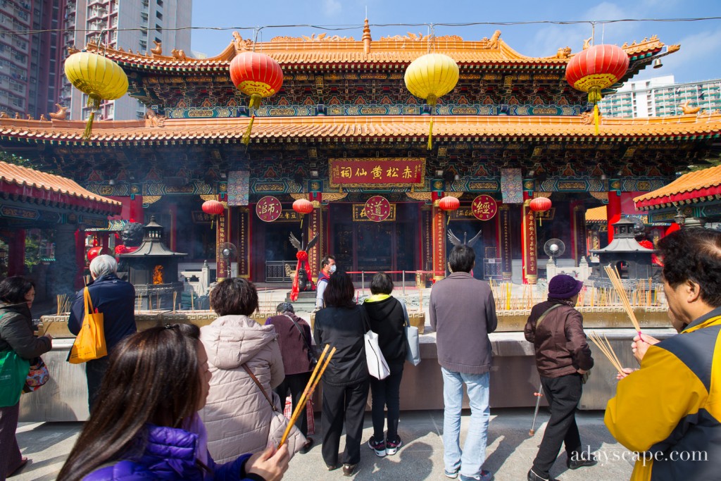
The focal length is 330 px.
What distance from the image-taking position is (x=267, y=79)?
5.96 meters

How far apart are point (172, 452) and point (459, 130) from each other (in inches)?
353

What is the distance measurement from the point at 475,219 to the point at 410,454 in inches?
400

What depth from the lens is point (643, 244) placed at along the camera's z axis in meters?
6.66

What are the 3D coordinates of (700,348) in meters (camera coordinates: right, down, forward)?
(1.05, 0.34, 1.03)

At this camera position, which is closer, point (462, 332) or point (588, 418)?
point (462, 332)

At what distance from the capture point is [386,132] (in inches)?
335

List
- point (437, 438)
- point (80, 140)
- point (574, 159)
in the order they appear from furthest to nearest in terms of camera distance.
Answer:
point (574, 159), point (80, 140), point (437, 438)

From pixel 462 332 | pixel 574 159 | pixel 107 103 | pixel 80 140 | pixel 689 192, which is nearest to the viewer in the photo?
pixel 462 332

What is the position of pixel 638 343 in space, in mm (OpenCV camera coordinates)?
(1269, 469, 1515)

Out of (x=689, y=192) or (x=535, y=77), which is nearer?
(x=689, y=192)

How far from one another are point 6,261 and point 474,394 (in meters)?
11.8

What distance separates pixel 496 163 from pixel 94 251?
10.7 meters

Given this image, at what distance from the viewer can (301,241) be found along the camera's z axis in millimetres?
11195

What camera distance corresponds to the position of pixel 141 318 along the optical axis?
4.12 m

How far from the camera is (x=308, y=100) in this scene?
1086 cm

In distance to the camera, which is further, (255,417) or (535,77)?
(535,77)

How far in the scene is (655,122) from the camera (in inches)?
376

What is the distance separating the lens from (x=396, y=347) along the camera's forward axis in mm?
2656

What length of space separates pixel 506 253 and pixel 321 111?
7974 millimetres

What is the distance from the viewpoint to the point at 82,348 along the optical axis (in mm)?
2447

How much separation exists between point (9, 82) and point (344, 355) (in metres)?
48.4

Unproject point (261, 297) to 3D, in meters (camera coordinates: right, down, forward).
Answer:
(-2.50, 1.44, 8.38)
